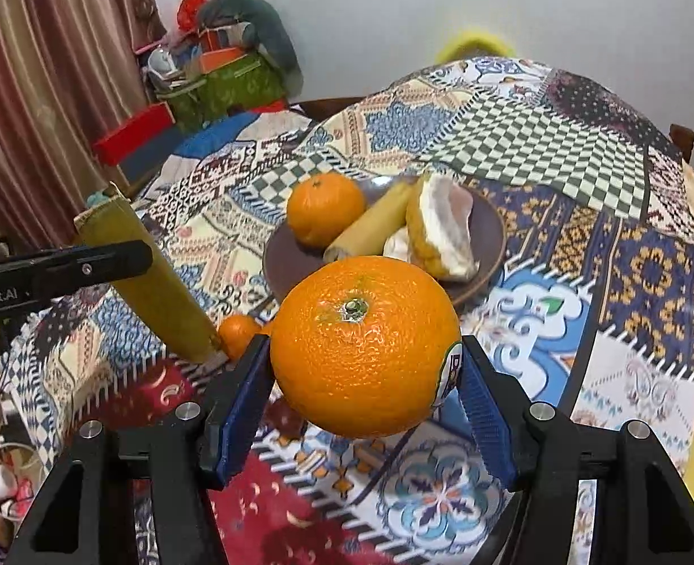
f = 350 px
How far is the spot at pixel <391, 490> located from the spot at pixel <412, 439>, in mm? A rough figure will do.
=> Around 29 millimetres
depth of the spot at pixel <412, 439>
Give it in mm. A rough figure will do.
=> Around 167 millimetres
Let me know the depth of the spot at pixel <652, 360>. Give it in mm. A rough figure will do.
=> Around 158 millimetres
Could you check if the spot at pixel <334, 349> is closer to the camera than 50 millimetres? (Y/N)
=> N
How far into the scene is the spot at pixel <386, 501>, counting from the camera, in mm? A rough figure will do.
=> Around 147 millimetres
Distance, the spot at pixel <386, 501> to the spot at pixel <334, 349>, in mm? A rough figure will do.
=> Around 107 millimetres
How far off is the spot at pixel <240, 121> from whoever took this picture, in mm? A rough figure will do.
=> Around 1012 millimetres
